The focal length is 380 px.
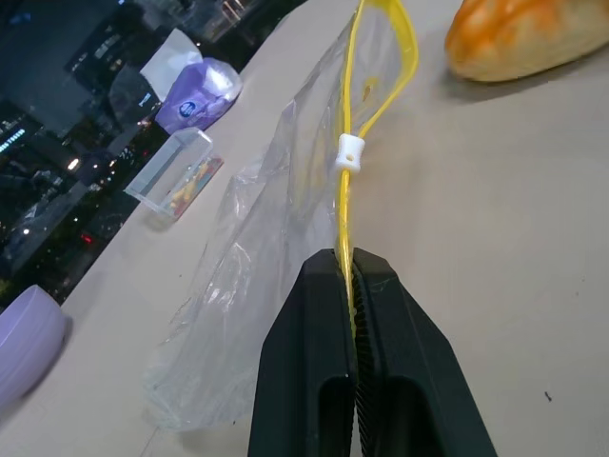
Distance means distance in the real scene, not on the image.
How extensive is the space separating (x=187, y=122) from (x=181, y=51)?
0.095m

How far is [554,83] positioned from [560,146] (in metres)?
0.041

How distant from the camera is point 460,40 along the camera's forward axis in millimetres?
181

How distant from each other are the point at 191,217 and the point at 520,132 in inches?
12.03

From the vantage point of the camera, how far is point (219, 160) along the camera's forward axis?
0.429 m

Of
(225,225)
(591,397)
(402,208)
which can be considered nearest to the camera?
(591,397)

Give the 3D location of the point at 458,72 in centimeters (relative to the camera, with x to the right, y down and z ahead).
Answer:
(8.1, -8.3, 19.5)

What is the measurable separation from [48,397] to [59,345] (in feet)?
0.231

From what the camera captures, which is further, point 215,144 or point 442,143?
point 215,144

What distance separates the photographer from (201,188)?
16.38 inches

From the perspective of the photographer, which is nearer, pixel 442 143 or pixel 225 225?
pixel 442 143

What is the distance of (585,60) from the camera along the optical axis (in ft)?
0.514

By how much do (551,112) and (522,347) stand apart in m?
0.101

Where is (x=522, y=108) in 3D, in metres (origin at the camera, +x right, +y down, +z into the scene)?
(0.096, -0.054, 0.163)

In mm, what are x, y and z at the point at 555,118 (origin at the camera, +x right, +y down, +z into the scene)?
(100, -45, 148)

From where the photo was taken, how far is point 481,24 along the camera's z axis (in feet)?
0.561

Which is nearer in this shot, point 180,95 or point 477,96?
point 477,96

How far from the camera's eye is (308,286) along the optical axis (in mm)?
75

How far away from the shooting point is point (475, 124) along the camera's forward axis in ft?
0.580

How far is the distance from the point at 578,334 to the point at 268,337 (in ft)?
0.275

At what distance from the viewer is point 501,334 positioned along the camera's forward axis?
110mm

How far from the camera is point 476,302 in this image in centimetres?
12.1

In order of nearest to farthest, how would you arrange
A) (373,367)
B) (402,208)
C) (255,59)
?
(373,367) → (402,208) → (255,59)
